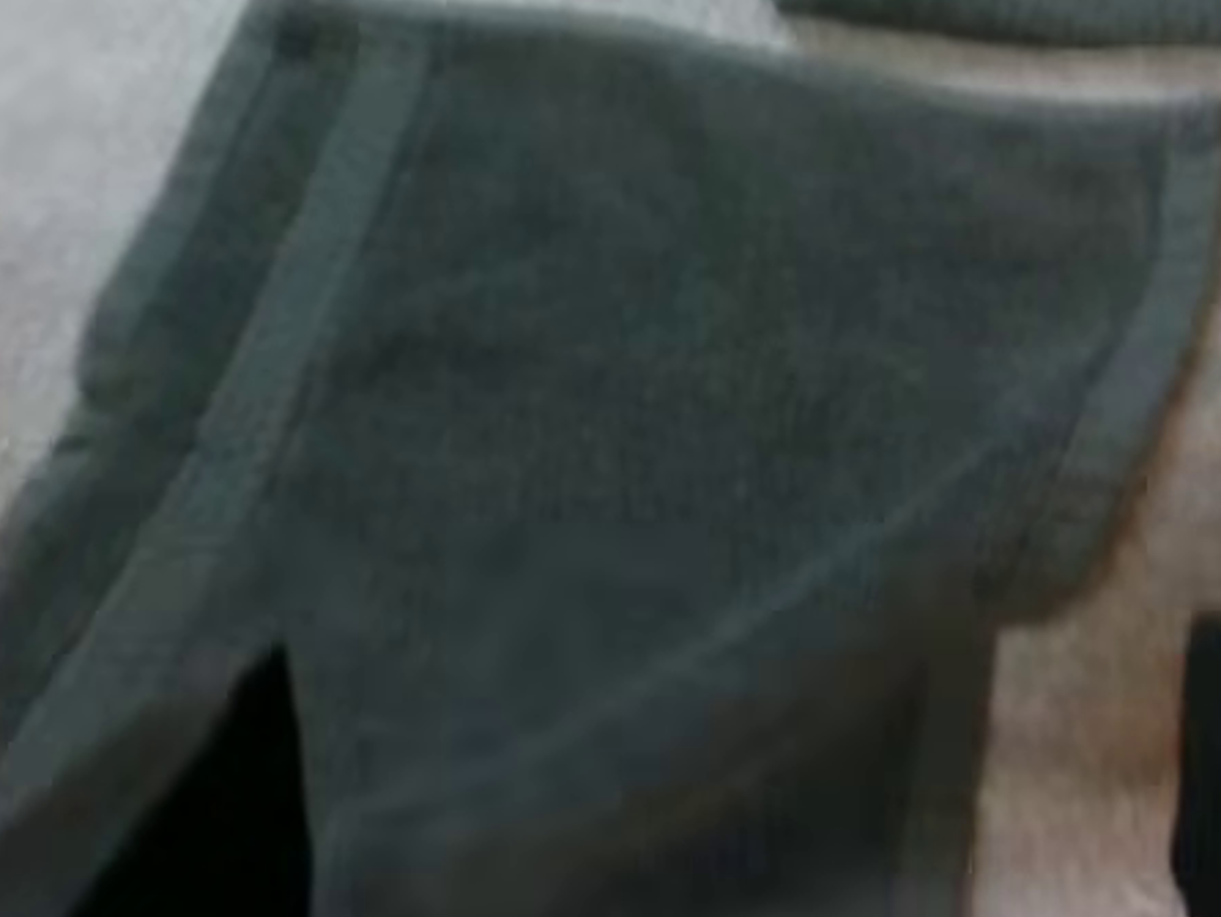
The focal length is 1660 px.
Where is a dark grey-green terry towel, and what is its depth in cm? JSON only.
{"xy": [631, 398], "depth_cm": 35.4}
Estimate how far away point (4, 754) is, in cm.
36.1
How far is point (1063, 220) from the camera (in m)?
0.35
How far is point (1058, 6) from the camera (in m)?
0.35
